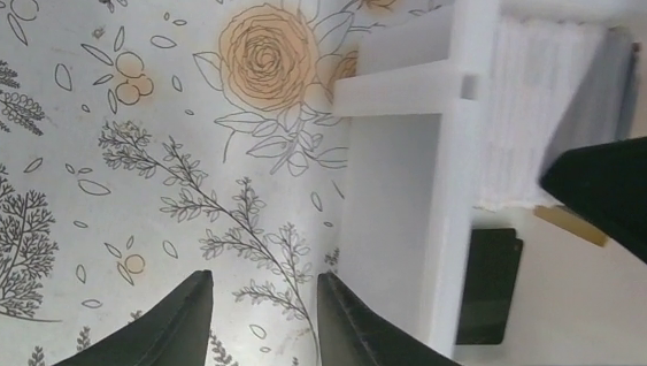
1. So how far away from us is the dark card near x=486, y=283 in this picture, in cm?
Around 24.0 cm.
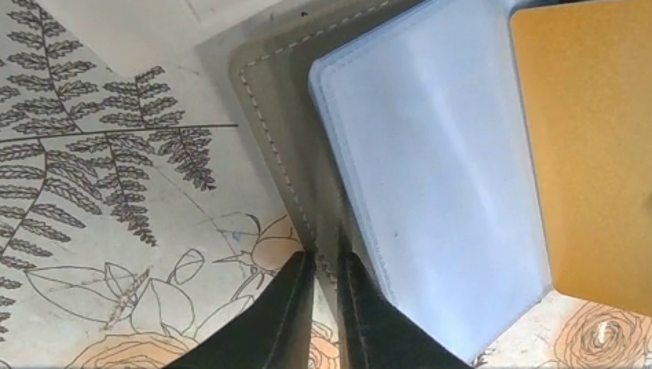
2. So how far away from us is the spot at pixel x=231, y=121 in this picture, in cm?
Around 13.2 cm.
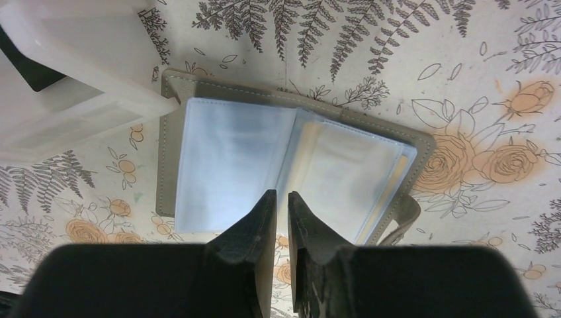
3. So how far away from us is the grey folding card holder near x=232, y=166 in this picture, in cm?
Around 17.3 cm.
